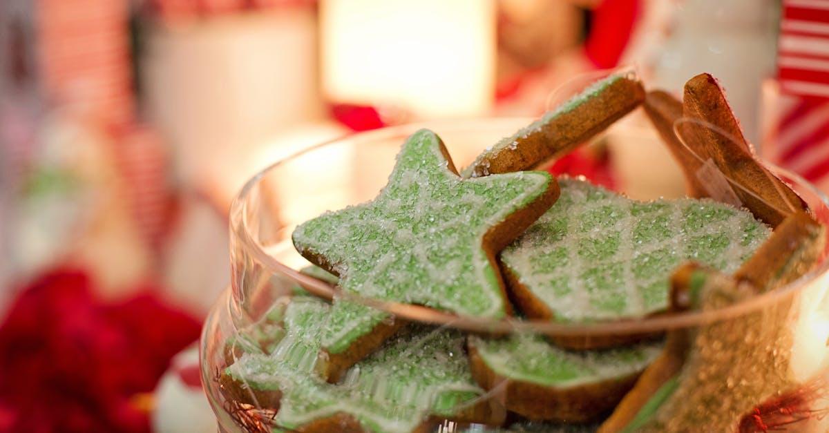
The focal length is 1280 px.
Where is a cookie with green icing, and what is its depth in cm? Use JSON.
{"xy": [619, 251], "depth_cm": 33.0}
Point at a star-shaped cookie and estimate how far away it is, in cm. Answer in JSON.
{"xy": [419, 244], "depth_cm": 32.9}
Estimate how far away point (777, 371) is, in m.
0.32
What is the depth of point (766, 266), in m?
0.30
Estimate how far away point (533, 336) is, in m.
0.30
